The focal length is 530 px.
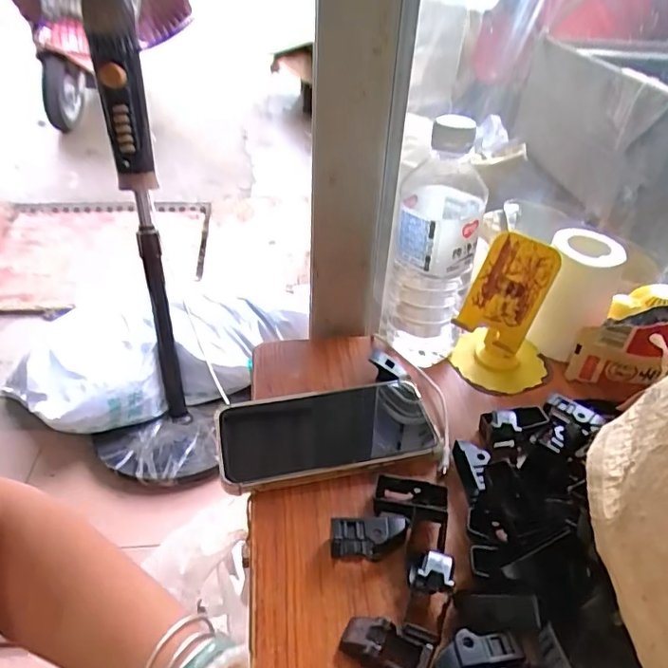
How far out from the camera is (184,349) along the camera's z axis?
1.14 metres

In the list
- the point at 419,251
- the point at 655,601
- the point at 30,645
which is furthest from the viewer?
the point at 419,251

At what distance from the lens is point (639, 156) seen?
1.15m

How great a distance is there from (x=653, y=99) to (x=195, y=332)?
106.2 cm

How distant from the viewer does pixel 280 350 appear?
1.654ft

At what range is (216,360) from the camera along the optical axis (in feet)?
3.92

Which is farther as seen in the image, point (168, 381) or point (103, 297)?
point (103, 297)

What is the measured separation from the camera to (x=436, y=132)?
0.40 metres

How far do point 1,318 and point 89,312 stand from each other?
0.878 feet

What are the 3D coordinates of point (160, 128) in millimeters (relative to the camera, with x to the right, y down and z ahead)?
(-766, -909, 2349)

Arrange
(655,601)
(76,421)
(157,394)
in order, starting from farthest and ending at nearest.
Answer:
(157,394), (76,421), (655,601)

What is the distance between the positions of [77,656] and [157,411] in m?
0.93

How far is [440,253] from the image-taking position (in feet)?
1.40

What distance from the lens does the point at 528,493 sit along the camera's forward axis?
0.37 meters

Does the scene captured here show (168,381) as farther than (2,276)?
No

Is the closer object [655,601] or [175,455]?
[655,601]

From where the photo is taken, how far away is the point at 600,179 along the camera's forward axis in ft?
3.93

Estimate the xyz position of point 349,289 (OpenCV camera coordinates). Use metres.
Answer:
(0.015, -0.042, 0.506)

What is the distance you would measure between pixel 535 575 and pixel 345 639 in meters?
0.12

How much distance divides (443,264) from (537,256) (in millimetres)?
77

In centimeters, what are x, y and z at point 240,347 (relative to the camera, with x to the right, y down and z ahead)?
(-21.3, 3.1, 121.2)

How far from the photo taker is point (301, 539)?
355 mm

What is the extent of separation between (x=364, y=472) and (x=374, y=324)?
230 millimetres
